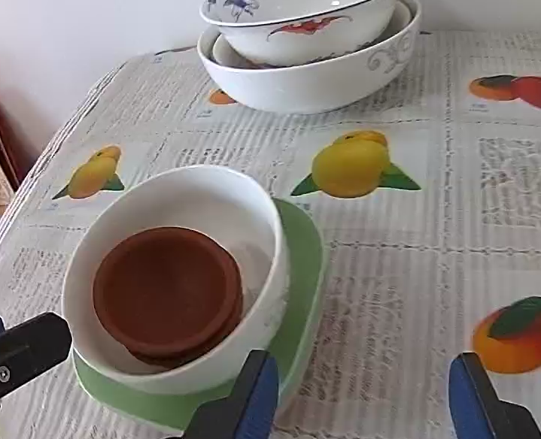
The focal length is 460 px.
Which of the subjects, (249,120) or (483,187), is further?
(249,120)

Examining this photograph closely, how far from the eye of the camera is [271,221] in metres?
0.216

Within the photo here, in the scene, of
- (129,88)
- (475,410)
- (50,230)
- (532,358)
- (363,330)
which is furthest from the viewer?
(129,88)

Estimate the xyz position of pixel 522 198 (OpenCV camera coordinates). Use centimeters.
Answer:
(16.5, -1.6, 27.4)

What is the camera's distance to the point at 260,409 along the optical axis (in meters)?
0.100

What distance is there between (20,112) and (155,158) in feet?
1.561

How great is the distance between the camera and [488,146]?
30.8cm

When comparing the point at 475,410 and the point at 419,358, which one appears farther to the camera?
the point at 419,358

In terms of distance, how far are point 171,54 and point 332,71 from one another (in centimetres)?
30.2

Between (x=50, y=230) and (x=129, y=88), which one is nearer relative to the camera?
(x=50, y=230)

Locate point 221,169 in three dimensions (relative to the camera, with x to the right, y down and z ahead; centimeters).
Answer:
(-2.6, -2.6, 24.4)

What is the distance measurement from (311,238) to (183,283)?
7.0 cm

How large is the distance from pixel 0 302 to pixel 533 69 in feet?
1.700

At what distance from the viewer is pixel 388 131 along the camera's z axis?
342 millimetres

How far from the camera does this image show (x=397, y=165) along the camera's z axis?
31.6 cm

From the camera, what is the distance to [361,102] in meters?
0.388

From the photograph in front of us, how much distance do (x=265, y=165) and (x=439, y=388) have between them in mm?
210

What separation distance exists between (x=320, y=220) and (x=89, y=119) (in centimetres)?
32.9

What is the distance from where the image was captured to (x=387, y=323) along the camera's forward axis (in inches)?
9.57

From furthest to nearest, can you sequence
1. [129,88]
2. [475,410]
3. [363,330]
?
[129,88] → [363,330] → [475,410]

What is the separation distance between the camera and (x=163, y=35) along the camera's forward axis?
0.552 m

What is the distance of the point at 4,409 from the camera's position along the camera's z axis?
0.274m

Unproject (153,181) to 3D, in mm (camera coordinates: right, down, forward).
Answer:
(-67, -22, 256)
